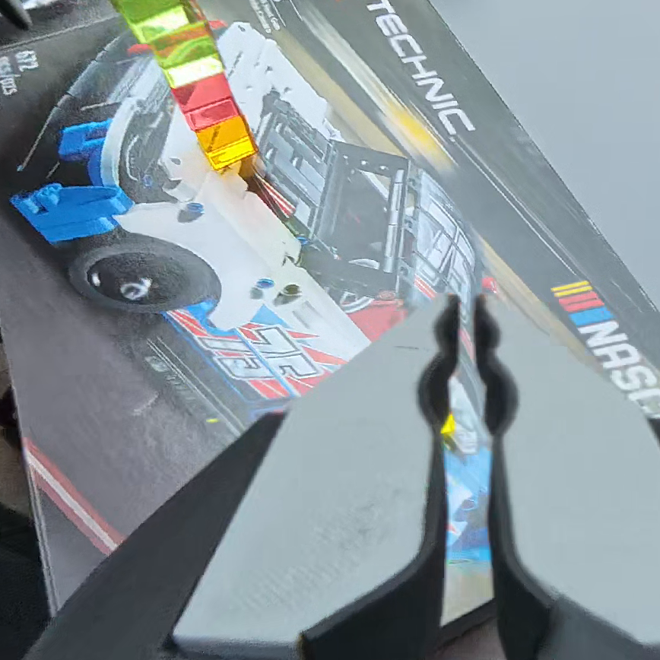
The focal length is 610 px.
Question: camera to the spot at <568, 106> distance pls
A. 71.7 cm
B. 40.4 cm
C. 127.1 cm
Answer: B. 40.4 cm

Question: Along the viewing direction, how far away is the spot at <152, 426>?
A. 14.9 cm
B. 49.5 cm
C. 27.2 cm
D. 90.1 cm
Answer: C. 27.2 cm

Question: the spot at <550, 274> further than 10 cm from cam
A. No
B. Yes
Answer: B. Yes

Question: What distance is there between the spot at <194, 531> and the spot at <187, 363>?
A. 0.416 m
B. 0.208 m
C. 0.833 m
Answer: B. 0.208 m

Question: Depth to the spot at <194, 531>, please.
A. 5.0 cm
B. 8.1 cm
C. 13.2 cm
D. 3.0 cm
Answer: B. 8.1 cm

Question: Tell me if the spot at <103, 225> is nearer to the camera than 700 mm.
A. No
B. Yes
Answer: B. Yes

